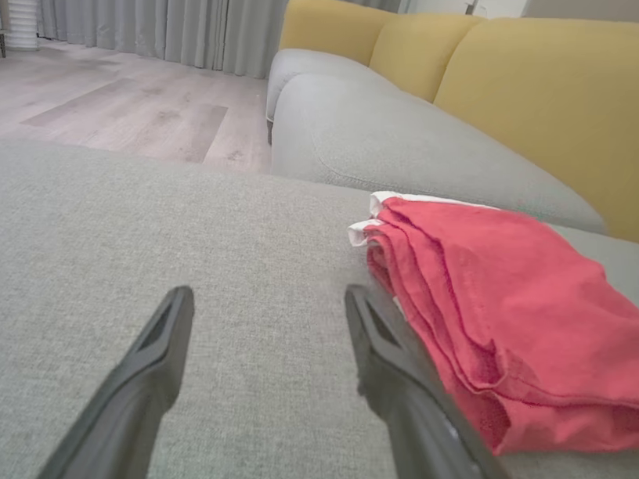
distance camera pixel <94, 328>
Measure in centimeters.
17.4 centimeters
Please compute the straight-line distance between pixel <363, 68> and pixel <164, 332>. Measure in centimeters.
218.1 centimeters
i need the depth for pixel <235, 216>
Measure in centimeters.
30.1 centimeters
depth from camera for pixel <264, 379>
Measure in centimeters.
17.5 centimeters
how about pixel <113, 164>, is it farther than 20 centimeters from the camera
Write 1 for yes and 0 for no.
1
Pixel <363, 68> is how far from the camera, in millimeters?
2057 millimeters
